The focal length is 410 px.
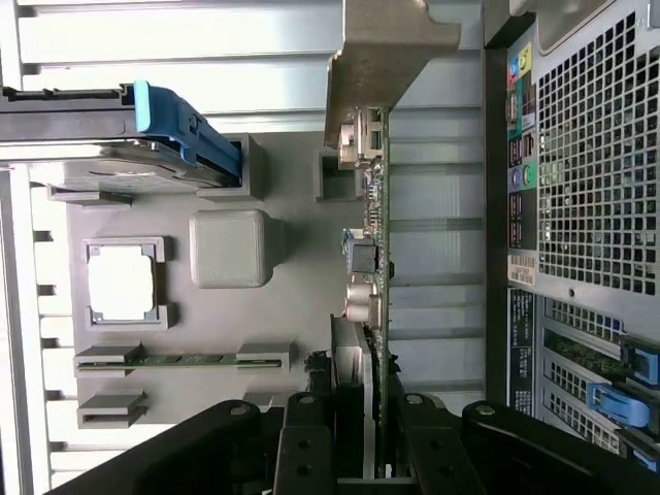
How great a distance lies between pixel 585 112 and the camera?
189 mm

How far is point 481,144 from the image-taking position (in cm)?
28.4

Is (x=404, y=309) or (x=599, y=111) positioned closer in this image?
(x=599, y=111)

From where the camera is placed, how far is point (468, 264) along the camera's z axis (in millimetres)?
291

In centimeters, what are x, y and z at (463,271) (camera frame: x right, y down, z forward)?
(9.7, 1.4, 29.2)

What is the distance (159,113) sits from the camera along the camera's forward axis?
0.131 meters

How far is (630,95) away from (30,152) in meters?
0.229

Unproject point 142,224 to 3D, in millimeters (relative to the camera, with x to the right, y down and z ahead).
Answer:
(-132, -20, 288)

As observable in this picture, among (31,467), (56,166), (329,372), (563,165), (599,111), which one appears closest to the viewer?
(329,372)

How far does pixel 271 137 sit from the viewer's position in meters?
0.284

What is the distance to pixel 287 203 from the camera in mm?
287

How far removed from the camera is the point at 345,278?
0.953ft

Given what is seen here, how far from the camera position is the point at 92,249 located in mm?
277

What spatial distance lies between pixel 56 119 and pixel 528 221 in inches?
9.57

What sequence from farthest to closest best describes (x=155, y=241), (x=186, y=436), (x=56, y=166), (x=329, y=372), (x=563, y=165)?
1. (x=155, y=241)
2. (x=563, y=165)
3. (x=56, y=166)
4. (x=329, y=372)
5. (x=186, y=436)

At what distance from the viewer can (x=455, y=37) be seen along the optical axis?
0.279ft

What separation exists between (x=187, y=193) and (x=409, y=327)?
0.186 metres

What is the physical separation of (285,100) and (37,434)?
0.313 metres

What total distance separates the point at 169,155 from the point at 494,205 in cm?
21.0

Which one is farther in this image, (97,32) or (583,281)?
(97,32)

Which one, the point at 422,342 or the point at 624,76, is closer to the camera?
the point at 624,76

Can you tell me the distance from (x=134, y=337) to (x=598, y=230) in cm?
29.2

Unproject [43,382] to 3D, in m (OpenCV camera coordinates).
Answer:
(-0.216, 0.098, 0.304)
